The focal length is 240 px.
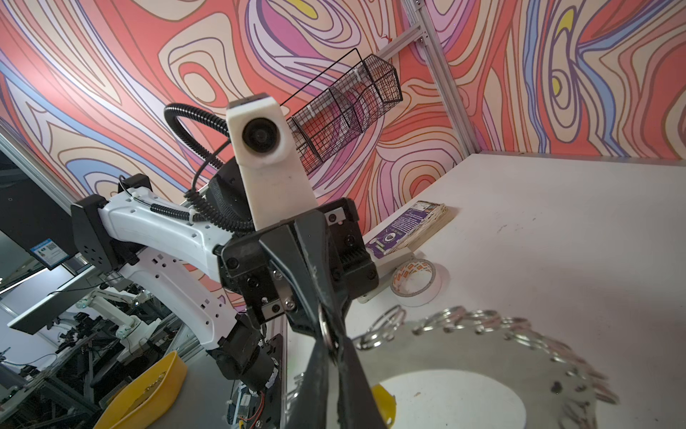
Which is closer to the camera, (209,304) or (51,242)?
(209,304)

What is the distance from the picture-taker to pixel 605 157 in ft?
1.495

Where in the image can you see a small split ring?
(326, 331)

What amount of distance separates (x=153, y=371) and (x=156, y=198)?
659 millimetres

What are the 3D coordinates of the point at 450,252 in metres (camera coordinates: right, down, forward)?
(0.242, 0.073, 0.477)

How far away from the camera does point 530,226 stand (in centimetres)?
41.8

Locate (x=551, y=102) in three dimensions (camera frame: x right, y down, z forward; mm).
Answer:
(465, -216, 500)

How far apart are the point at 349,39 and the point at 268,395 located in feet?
2.673

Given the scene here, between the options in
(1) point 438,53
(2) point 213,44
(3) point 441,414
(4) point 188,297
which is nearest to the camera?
(3) point 441,414

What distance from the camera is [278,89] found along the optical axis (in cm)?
65.8

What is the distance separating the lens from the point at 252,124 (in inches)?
5.41

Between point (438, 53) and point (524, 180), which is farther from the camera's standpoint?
point (438, 53)

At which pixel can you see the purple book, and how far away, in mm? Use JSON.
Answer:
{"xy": [408, 226], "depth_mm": 588}

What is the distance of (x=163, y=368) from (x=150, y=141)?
62.5cm

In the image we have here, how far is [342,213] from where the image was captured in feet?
0.607

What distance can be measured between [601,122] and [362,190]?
0.517 meters

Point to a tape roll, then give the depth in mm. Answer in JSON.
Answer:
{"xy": [415, 279], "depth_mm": 471}

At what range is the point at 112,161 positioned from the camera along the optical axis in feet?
2.090

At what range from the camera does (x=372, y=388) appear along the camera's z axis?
4.22 inches

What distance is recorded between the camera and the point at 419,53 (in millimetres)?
693
